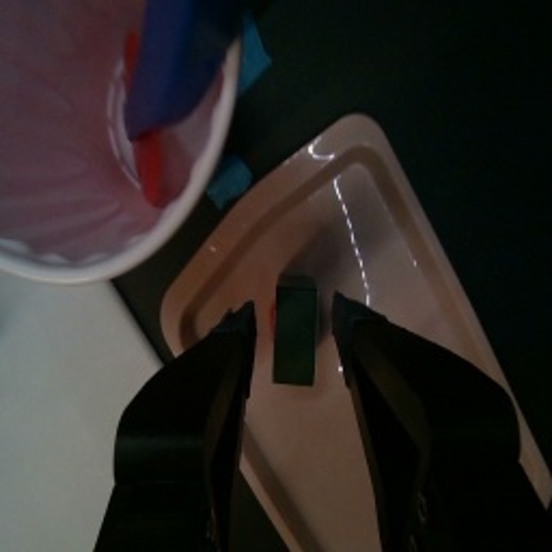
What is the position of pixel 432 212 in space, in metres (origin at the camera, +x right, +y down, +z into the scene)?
(0.089, -0.028, 0.193)

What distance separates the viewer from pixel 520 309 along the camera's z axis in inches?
7.86

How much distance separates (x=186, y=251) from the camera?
0.195m

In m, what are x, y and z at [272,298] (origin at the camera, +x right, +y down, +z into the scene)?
(-0.003, 0.010, 0.198)

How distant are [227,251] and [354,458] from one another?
0.405ft

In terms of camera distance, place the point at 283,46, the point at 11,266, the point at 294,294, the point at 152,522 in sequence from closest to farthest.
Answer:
the point at 152,522, the point at 11,266, the point at 294,294, the point at 283,46

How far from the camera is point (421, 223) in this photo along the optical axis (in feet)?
0.602

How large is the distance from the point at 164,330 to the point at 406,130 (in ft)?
0.527

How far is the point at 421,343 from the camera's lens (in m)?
0.096

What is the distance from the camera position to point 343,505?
8.36 inches

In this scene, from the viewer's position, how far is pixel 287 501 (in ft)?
0.687

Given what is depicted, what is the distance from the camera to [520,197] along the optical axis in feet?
0.633

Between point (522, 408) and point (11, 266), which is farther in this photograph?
point (522, 408)

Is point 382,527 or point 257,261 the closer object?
point 382,527

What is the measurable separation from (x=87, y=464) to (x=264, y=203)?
165mm

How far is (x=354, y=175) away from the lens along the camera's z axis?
189mm

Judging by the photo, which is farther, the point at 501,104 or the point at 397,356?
the point at 501,104

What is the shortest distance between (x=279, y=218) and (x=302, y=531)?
14.7 cm

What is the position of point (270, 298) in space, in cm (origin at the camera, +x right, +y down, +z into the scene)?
(-0.4, 1.0, 19.8)

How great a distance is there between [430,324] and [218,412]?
153mm

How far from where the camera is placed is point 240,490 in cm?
21.1

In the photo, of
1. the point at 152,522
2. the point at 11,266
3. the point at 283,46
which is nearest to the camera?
the point at 152,522

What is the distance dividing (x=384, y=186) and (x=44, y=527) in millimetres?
263
